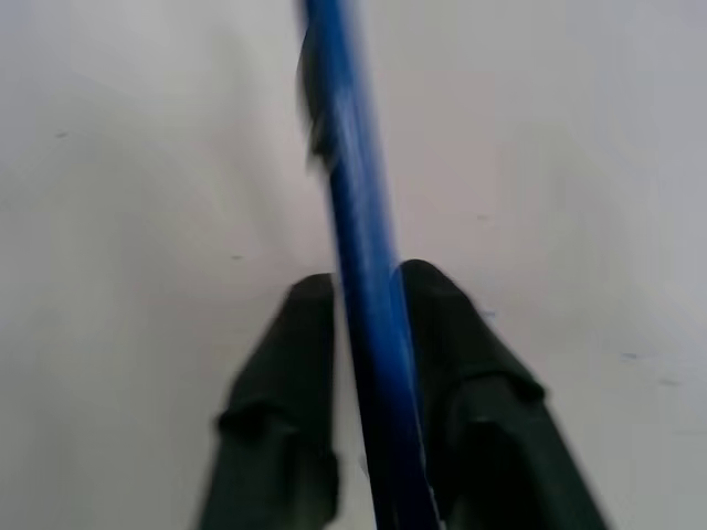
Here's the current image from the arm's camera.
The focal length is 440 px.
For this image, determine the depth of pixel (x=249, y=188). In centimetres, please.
14.1 cm
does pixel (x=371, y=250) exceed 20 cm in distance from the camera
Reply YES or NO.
NO
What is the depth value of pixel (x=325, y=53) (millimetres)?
76 mm
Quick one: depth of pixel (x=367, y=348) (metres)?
0.074 m
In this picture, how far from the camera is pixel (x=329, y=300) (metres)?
0.078 m
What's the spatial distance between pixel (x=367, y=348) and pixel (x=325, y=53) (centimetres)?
5.2 cm
